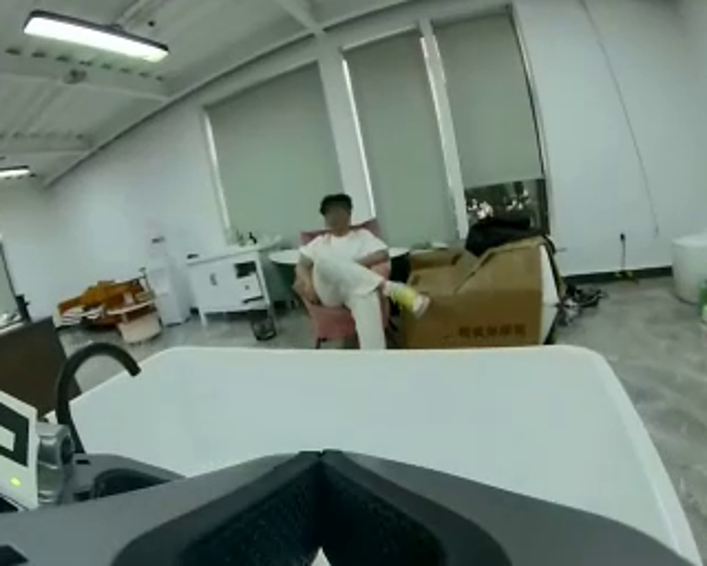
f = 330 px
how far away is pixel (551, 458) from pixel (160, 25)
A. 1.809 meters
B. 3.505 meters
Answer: B. 3.505 meters
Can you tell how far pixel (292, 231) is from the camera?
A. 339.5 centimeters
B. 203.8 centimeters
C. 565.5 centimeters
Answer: A. 339.5 centimeters
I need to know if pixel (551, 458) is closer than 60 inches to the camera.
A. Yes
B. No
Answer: A. Yes
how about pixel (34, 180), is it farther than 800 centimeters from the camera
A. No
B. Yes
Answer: A. No
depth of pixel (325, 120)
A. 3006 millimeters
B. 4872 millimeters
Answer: A. 3006 millimeters
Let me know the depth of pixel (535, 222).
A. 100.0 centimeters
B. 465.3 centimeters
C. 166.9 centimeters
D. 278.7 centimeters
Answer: D. 278.7 centimeters
